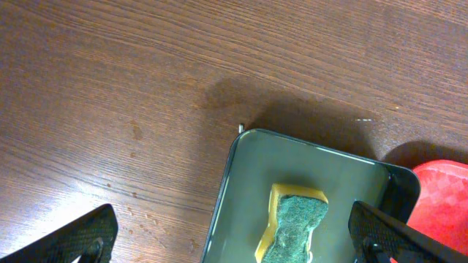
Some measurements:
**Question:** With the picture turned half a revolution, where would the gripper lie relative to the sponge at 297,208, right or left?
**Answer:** right

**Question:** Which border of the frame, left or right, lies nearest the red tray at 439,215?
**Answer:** right

